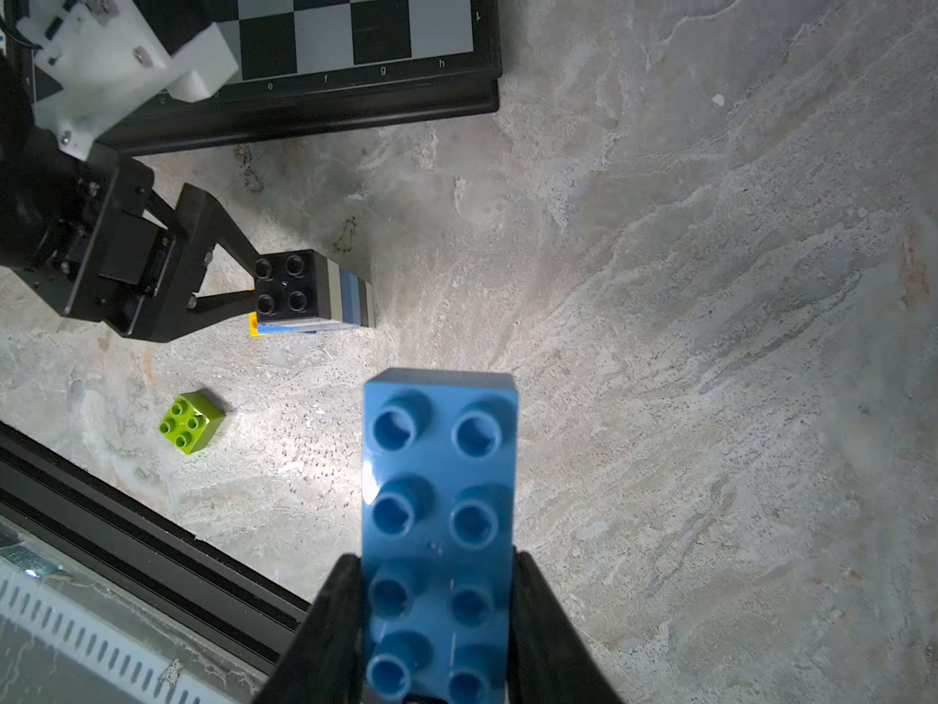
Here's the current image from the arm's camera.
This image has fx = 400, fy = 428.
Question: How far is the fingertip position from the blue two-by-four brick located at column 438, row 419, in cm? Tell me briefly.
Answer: Looks like 4.3 centimetres.

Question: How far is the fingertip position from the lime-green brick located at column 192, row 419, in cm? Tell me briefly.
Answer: Looks like 27.3 centimetres.

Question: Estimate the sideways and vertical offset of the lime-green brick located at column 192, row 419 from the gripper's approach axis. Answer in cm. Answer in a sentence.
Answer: It's 18.2 centimetres left and 9.2 centimetres down in the gripper's frame.

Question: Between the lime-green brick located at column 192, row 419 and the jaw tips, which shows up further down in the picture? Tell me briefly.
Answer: In the picture, the jaw tips appear further down.

